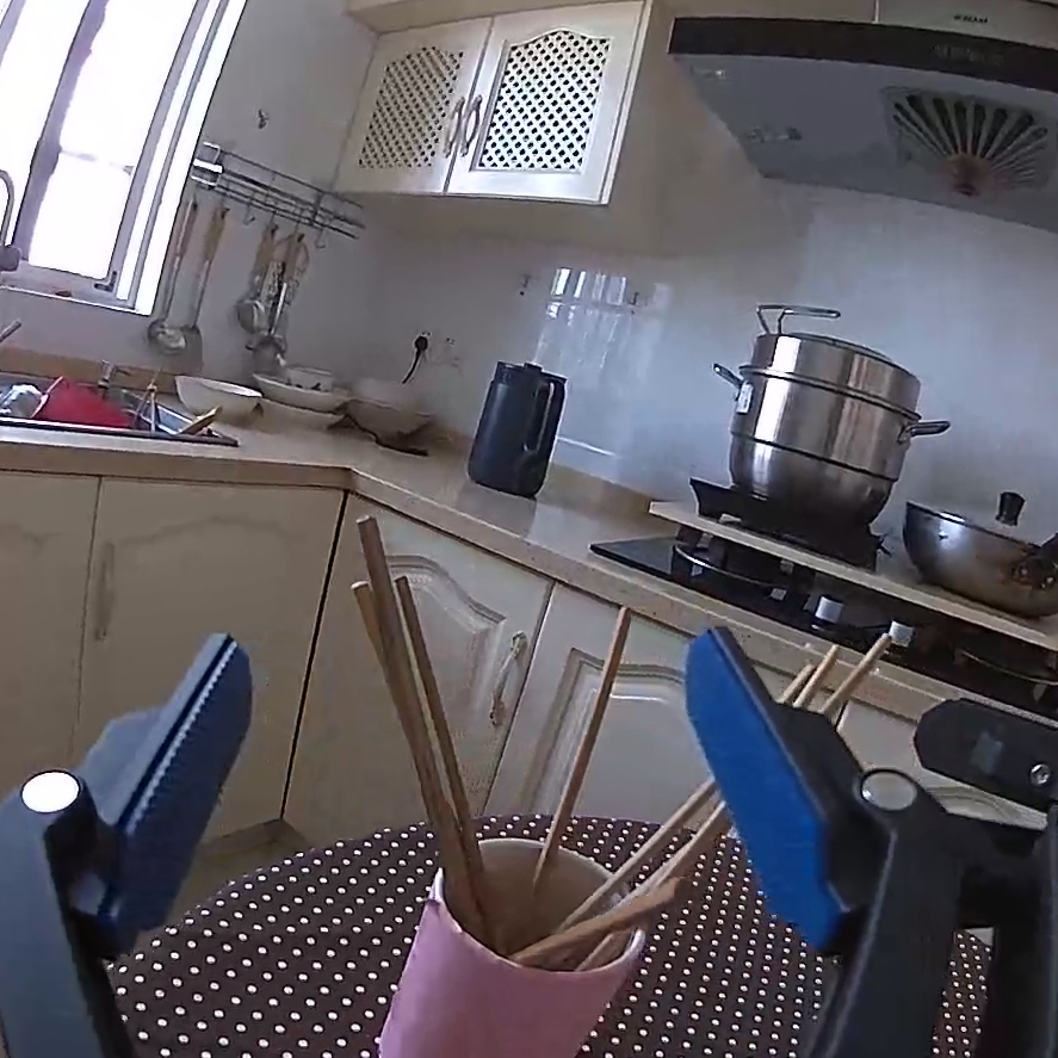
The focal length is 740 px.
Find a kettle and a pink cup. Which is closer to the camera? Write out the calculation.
Kettle: at (521, 412), depth: about 128.4 cm
Pink cup: at (482, 1035), depth: about 19.8 cm
Depths: 19.8 < 128.4
Closer to the camera: pink cup
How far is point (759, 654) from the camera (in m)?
0.76
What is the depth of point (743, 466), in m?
1.00
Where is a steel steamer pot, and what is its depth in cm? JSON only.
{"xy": [827, 422], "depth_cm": 92.2}
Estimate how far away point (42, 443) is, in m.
0.76
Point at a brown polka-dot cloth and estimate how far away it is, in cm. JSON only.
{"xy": [257, 1003], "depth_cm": 24.8}
